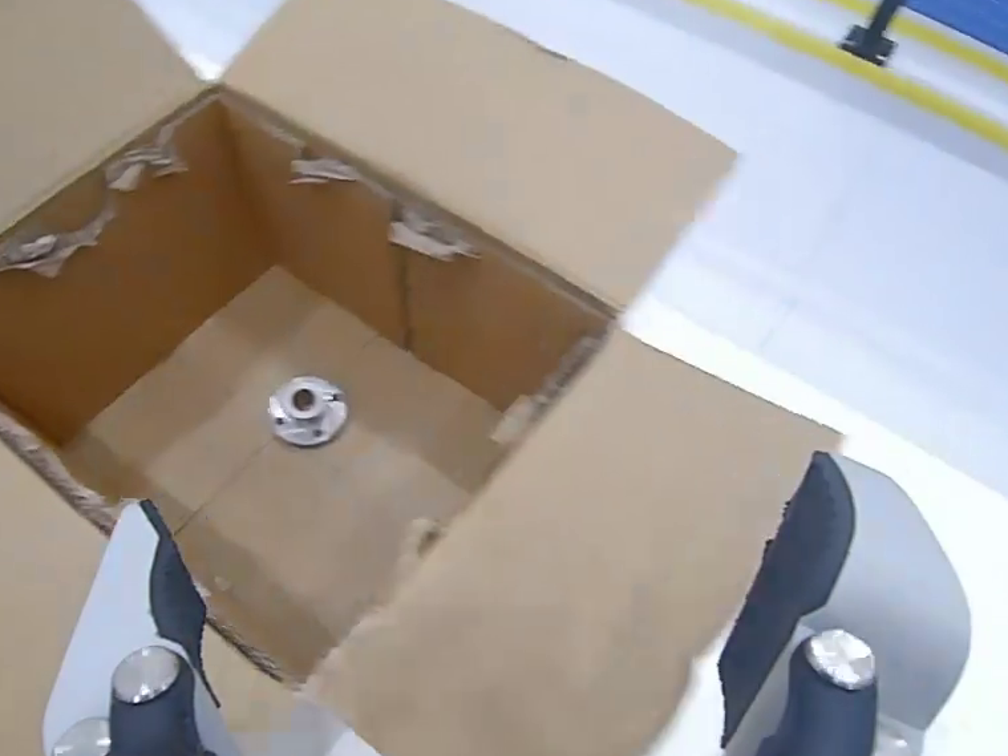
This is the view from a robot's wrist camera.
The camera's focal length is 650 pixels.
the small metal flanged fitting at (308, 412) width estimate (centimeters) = 5
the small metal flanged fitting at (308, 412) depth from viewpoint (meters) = 0.45
